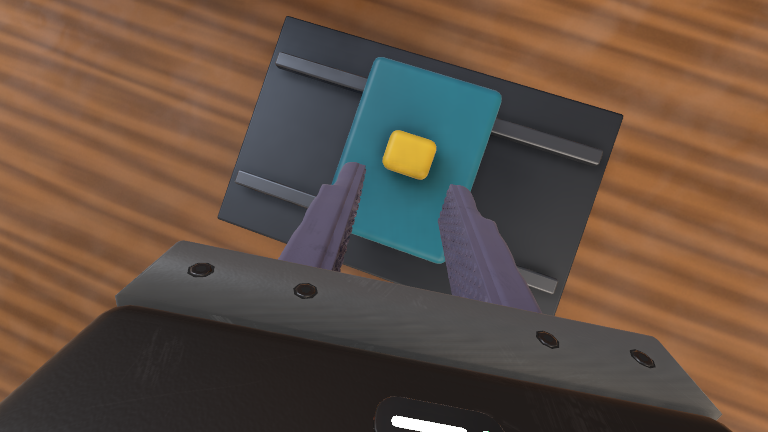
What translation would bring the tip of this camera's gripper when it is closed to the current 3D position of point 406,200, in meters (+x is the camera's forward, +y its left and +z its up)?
(0.039, -0.004, -0.001)

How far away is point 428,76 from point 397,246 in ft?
0.371

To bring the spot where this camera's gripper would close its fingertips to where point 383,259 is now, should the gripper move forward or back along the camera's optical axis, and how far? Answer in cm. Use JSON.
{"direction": "forward", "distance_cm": 8.6}

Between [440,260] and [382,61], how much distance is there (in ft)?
0.448

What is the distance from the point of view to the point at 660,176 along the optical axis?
25.5 cm

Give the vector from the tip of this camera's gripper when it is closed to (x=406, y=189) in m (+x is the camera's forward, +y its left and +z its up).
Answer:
(0.039, -0.004, 0.006)

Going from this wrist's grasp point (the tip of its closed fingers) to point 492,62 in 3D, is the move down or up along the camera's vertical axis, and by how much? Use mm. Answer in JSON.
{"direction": "up", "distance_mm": 108}

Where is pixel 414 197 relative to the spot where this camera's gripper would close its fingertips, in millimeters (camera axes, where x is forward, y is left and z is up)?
(38, -10, 1)

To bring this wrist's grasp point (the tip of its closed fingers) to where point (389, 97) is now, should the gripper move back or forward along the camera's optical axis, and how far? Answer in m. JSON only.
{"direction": "forward", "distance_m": 0.042}

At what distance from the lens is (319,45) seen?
0.281 metres

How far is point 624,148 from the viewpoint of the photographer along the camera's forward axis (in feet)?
0.847

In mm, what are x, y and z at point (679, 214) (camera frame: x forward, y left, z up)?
(253, -218, 1)

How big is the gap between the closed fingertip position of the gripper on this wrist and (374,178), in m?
0.046

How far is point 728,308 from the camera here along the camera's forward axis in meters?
0.249

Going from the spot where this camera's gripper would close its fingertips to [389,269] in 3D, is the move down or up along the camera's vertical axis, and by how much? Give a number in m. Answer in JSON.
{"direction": "down", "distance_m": 0.054}

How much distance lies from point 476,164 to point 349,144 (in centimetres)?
8.4

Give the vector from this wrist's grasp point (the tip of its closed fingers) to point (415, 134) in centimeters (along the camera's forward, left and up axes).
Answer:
(3.9, -1.0, 4.2)

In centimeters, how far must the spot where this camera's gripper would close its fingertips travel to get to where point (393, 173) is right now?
4.3

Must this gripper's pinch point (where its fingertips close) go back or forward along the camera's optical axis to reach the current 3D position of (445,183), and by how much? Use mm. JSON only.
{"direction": "forward", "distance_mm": 37}

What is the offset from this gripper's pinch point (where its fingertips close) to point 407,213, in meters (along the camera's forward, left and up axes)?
(0.039, -0.005, -0.010)
